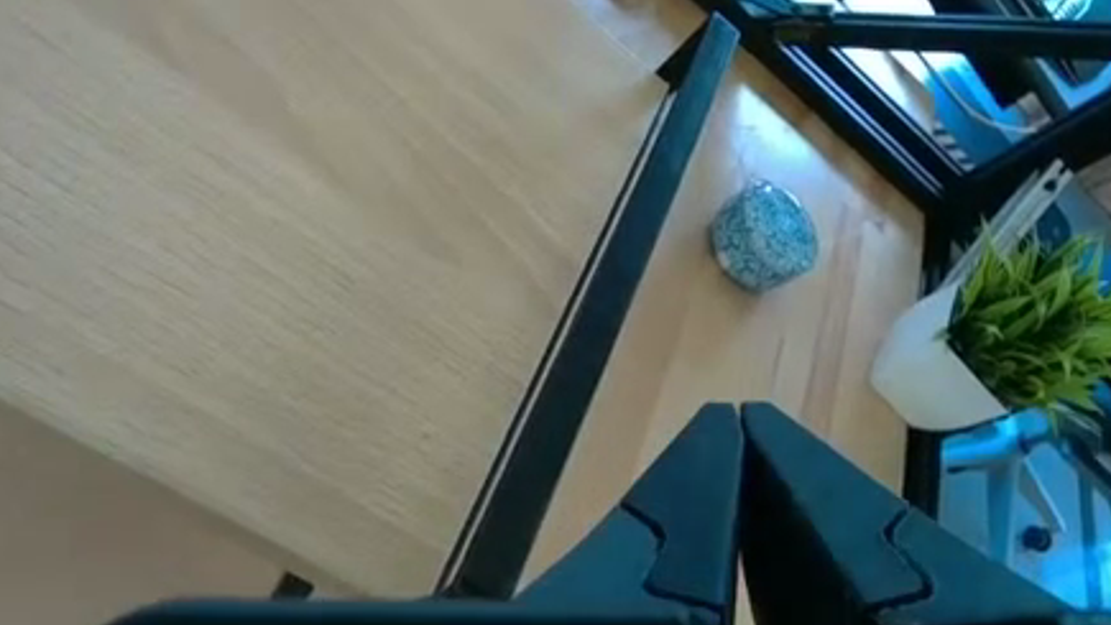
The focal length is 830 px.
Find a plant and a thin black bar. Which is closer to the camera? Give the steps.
Plant: at (1043, 340), depth ~ 46.4 cm
Thin black bar: at (509, 506), depth ~ 15.2 cm
Comparison: 15.2 < 46.4
Closer to the camera: thin black bar
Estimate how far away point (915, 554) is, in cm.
6.5
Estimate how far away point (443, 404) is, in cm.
18.9
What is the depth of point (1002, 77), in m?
0.887
